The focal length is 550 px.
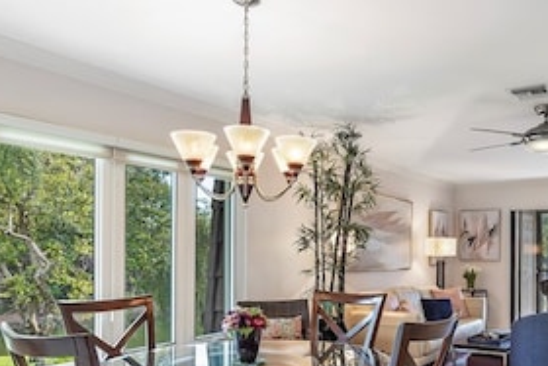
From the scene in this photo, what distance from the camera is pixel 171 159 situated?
14.5 feet

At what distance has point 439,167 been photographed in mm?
7494

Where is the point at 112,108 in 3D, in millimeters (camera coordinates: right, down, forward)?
(-1054, -475, 4146)

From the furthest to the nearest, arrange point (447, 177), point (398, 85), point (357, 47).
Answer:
1. point (447, 177)
2. point (398, 85)
3. point (357, 47)

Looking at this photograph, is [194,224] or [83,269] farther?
[194,224]

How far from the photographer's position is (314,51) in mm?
3436

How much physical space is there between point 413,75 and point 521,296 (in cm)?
640

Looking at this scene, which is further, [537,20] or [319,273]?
[319,273]

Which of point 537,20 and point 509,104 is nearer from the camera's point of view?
point 537,20

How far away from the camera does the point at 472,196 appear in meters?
9.08

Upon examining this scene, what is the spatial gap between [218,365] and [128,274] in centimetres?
167

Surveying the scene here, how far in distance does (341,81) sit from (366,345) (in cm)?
186

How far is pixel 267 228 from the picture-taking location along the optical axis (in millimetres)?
5241

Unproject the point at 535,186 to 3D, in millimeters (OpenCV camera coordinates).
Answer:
(4293, 44, 8414)

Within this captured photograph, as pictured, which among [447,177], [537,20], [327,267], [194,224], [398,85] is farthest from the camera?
[447,177]

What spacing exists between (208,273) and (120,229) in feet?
3.14

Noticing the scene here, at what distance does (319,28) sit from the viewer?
3096 millimetres

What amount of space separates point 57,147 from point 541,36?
118 inches

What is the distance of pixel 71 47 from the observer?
364cm

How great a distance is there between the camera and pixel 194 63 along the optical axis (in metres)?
3.79

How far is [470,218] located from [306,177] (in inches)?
179

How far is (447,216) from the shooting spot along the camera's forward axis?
886 centimetres

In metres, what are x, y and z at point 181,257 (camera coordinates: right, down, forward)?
(-0.70, 0.61, 4.50)
